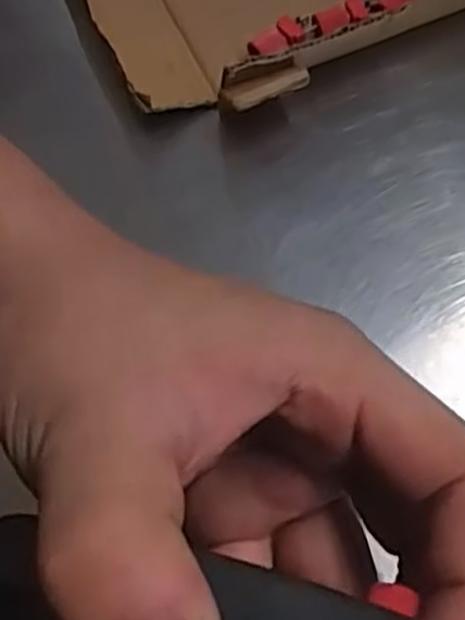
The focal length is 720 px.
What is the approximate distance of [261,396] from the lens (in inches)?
6.22

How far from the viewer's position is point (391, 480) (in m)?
0.156

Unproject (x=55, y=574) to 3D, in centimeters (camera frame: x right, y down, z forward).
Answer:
(-2.6, 3.9, 11.9)

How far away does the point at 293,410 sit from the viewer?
0.524 feet

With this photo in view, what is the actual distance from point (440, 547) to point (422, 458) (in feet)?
0.056

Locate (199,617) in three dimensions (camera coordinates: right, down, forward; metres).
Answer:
(-0.004, 0.045, 0.119)

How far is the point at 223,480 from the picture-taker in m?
0.184

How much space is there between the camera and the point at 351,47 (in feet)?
0.946

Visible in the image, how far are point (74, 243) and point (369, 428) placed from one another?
0.288ft

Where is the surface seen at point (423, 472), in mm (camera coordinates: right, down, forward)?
(40, 33, 153)

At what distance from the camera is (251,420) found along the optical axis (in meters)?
0.158

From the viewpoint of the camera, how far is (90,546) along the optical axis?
0.387 feet

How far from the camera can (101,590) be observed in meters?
0.117

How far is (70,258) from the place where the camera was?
0.605ft
